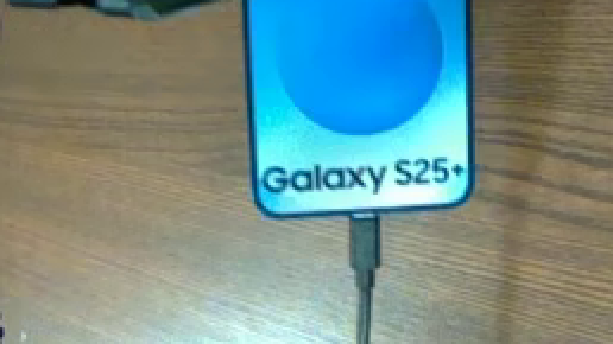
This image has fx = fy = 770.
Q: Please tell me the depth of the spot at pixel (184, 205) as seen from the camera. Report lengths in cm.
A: About 40.0 centimeters.
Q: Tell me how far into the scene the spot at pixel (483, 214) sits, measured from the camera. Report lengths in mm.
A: About 283 millimeters.
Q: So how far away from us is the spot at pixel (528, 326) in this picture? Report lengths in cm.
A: About 27.4 centimeters.
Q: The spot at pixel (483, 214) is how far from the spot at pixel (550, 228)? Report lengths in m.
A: About 0.027 meters.
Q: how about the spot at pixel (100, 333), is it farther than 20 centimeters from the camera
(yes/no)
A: Yes.
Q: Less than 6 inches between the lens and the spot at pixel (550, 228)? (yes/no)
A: No.
